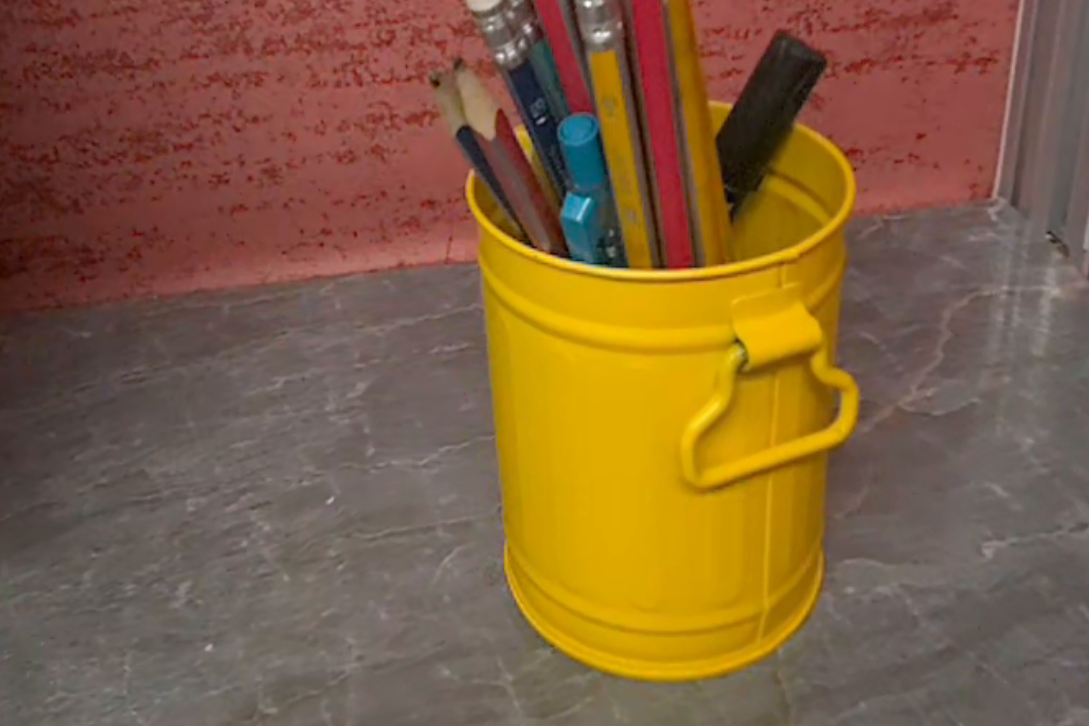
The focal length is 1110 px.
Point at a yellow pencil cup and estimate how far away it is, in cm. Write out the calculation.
Position in the image: (674, 396)
Edge pixels: (497, 429), (856, 393)
Size in pixels = √((856 − 497)² + (429 − 393)²) = 361 px
Real size ≈ 8.7 cm
Depth = focal length × real size ÷ size in pixels = 1110 × 8.7 ÷ 361 = 26.8 cm
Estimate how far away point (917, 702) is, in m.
0.27
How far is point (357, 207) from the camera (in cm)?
49.8
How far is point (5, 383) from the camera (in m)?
0.43
